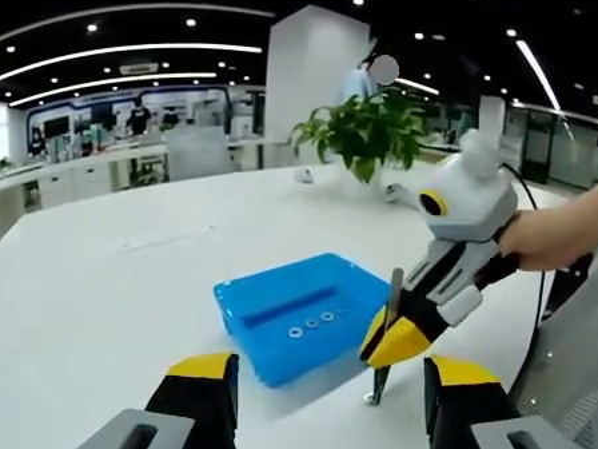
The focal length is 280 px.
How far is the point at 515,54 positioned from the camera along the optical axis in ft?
8.498

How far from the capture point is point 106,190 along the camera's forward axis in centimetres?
206.8

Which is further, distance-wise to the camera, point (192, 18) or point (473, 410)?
point (192, 18)

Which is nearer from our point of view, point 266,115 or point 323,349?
point 323,349

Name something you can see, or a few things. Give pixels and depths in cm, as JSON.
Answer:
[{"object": "tweezers", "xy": [395, 294], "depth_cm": 20.3}]

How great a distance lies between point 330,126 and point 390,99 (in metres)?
0.191

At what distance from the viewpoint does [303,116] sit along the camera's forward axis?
114.16 inches

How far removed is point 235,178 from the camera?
3.589ft

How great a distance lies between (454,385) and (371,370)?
0.641ft

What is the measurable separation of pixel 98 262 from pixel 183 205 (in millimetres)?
353

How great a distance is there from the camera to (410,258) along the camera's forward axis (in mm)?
473

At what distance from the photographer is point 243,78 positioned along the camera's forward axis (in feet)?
15.626

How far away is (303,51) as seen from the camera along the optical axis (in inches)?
107.92

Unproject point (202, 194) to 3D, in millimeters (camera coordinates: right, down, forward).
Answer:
(-314, -94, 870)

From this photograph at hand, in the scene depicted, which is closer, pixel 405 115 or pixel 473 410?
pixel 473 410

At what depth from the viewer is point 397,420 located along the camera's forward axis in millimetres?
187

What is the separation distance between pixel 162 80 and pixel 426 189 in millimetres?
5599

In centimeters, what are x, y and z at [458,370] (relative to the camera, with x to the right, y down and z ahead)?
(5.6, 5.4, 8.1)
